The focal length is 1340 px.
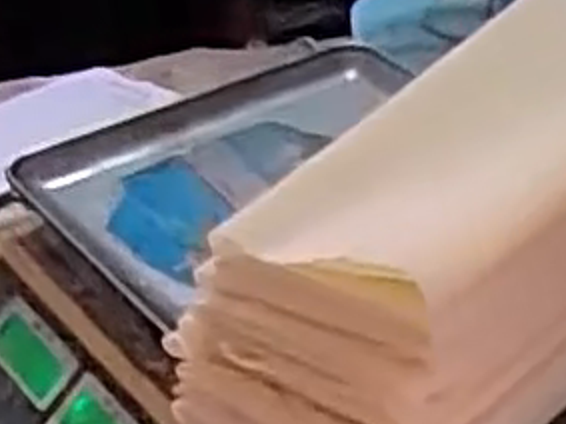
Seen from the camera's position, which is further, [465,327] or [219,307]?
[219,307]

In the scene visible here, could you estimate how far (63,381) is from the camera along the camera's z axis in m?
0.617

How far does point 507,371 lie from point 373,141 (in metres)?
0.112

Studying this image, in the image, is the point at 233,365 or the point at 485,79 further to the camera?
the point at 485,79

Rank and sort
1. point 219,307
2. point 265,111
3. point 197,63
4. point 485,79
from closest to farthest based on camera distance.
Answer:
point 219,307 < point 485,79 < point 265,111 < point 197,63

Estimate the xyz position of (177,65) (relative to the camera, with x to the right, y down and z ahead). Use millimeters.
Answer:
(-82, -113, 1042)

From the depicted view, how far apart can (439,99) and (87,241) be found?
0.597 ft

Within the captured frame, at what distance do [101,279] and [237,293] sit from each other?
13.6cm

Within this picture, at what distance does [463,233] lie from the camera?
48.2cm

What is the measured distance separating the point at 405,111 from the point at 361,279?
0.403 ft

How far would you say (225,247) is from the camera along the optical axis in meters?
0.508

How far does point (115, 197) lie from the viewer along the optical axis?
67.6 centimetres

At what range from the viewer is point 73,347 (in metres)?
0.620

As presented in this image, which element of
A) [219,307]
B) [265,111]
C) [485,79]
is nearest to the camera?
[219,307]

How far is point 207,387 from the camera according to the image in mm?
511

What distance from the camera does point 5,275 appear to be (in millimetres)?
663

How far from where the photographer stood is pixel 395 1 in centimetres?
101.8

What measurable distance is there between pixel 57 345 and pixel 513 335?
234 millimetres

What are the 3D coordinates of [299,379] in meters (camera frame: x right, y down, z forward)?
(0.006, 0.060, 0.484)

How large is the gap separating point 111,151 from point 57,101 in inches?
12.38

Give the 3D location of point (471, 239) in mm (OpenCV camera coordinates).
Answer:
(67, 10, 476)

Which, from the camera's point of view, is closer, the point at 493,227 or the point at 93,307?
the point at 493,227

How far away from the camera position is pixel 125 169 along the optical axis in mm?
687
